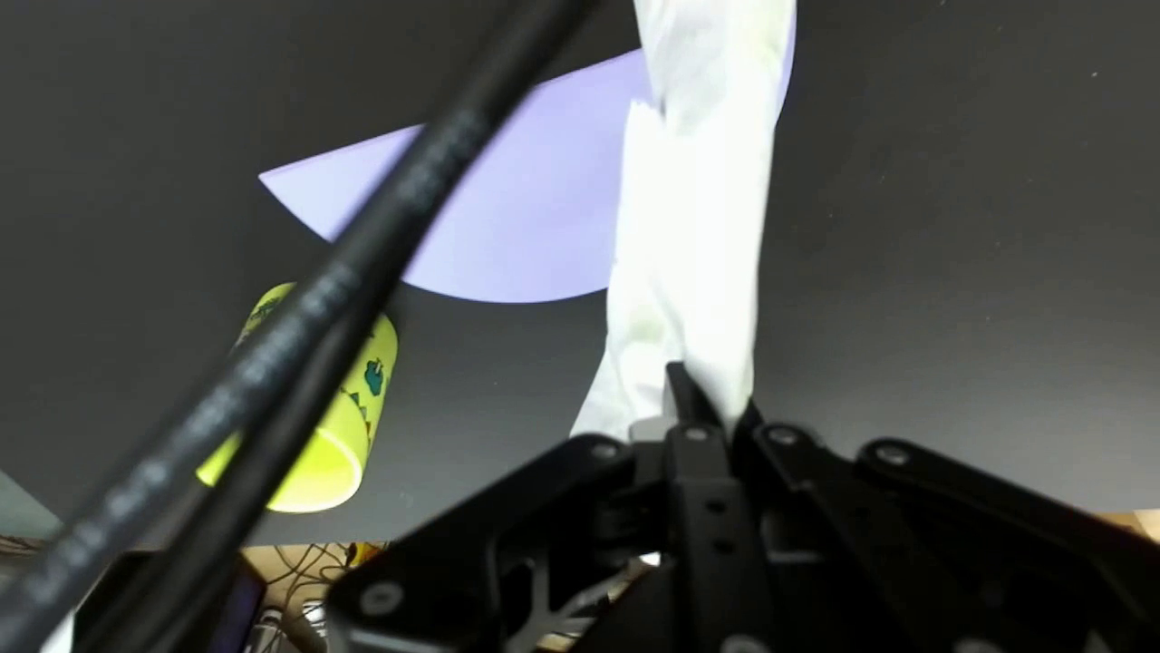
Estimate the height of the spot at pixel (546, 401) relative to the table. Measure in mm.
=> 0
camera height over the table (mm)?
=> 289
